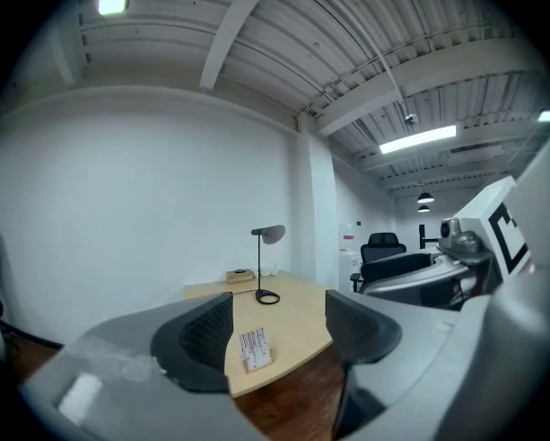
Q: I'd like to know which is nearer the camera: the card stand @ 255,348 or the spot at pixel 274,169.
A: the card stand @ 255,348
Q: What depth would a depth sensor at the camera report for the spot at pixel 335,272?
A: roughly 1611mm
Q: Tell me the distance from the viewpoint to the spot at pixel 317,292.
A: roughly 843mm
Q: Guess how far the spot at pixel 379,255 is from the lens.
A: roughly 1223mm
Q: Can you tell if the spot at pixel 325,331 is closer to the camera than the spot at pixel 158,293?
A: yes
